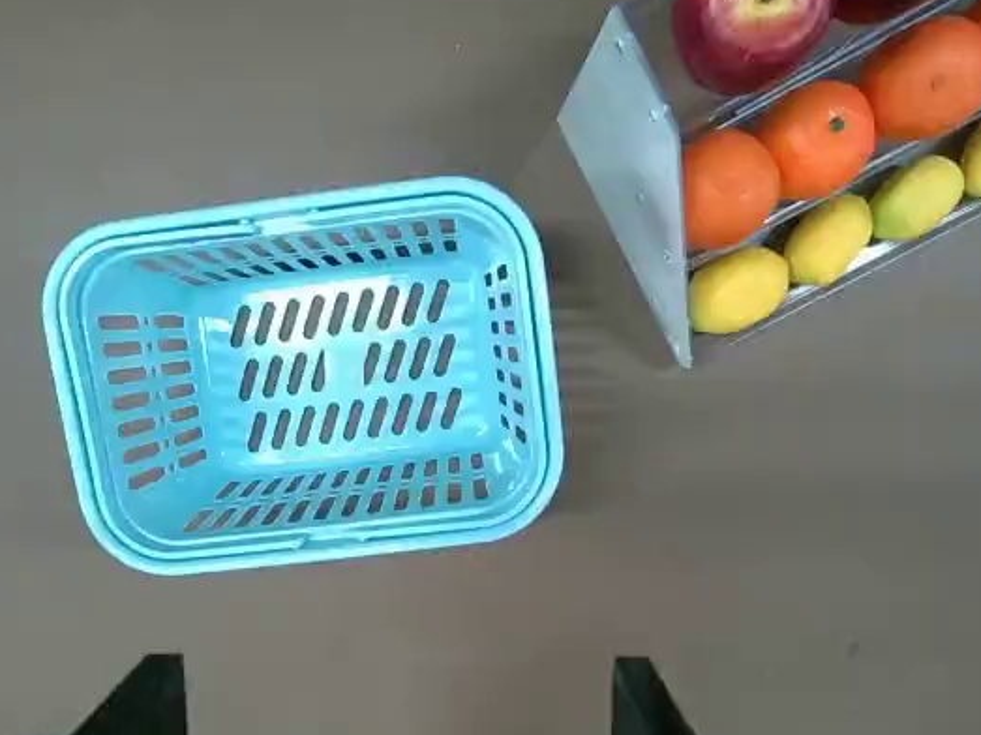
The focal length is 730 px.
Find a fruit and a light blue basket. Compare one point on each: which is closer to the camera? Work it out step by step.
Fruit: pixel (745, 27), depth ≈ 36.2 cm
Light blue basket: pixel (299, 379), depth ≈ 64.4 cm
Compare the depths: 36.2 < 64.4
Closer to the camera: fruit
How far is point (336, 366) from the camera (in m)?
0.642
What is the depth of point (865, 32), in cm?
43.5
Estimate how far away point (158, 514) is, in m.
0.524
